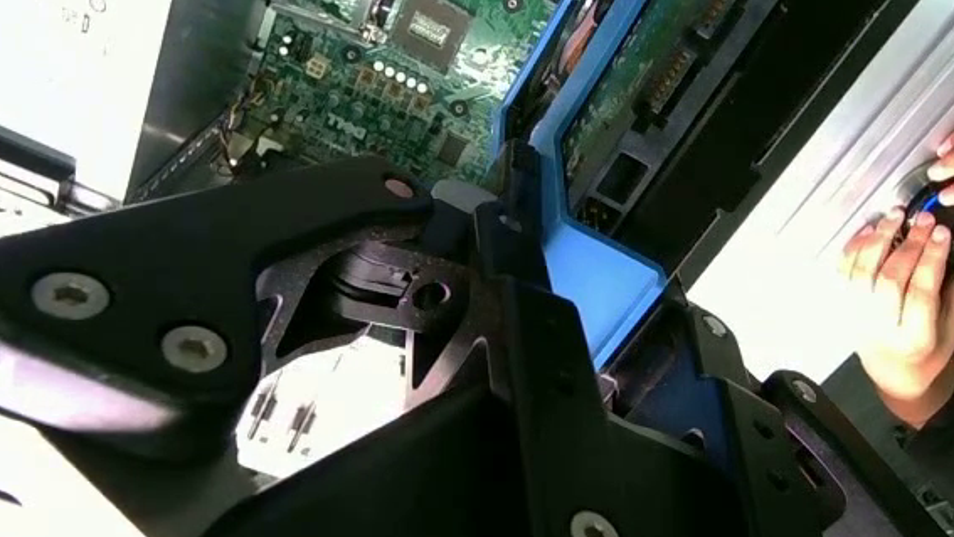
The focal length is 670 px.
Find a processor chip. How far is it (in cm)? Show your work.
Location: (429, 26)
Edge pixels: (400, 14), (459, 43)
Size in the image = sqrt((459 - 400)**2 + (43 - 14)**2) = 66 px
True size ~ 3.9 cm
Distance = focal length * true size / size in the image = 670 * 3.9 / 66 = 39.6 cm
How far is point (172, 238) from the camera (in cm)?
7.8
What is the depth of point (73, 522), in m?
0.066
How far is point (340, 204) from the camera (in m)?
0.099
